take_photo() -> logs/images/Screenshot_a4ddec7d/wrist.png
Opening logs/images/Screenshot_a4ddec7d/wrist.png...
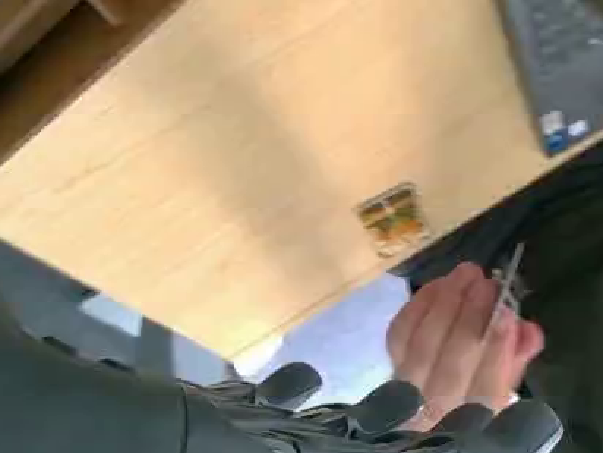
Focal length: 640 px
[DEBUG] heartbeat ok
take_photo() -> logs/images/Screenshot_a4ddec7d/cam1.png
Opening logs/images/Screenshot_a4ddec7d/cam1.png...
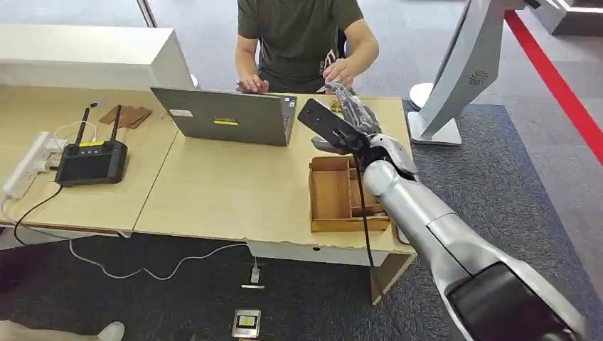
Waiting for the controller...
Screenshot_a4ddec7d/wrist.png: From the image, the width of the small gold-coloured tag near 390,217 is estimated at 5.5 cm.
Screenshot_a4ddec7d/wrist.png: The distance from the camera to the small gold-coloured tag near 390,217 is 61.1 cm.
